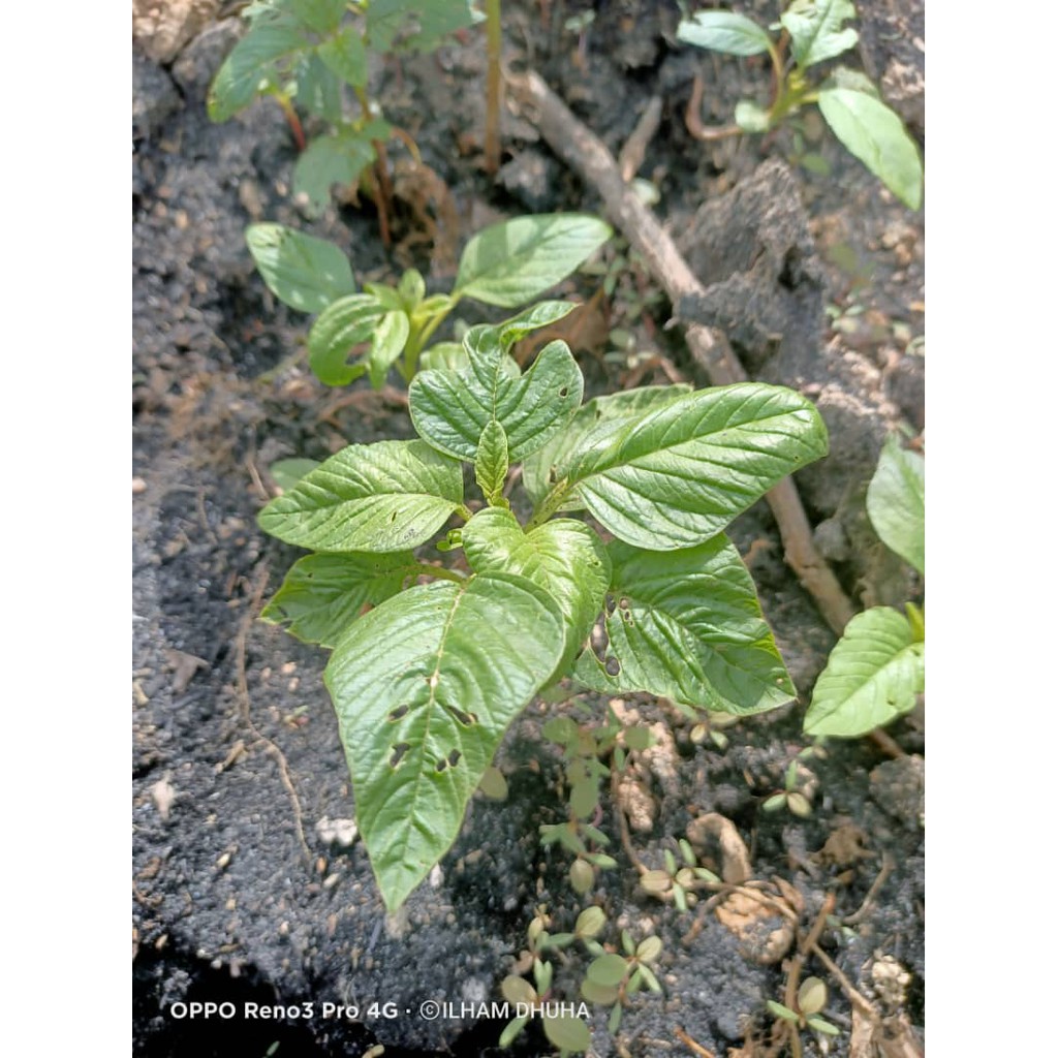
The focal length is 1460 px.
What depth would a depth sensor at the camera report for the broad green leaf at (435, 710), in mm? 312
For this image, determine the depth of the plant root. (Unit: mm) 431
How much deeper does pixel (858, 343) sit in the image than pixel (494, 414), in mm? 81
Give me the range from the camera to the small seedling at (408, 306). (Unit: mm) 408
What's the z-distance of pixel (673, 185) from the camera, in mm? 460
What distance separates pixel (406, 120) from the camera, in mm? 462
Report the point-to-point distance between the plant root at (676, 287) and the small seedling at (408, 306). (Unit: mm) 81
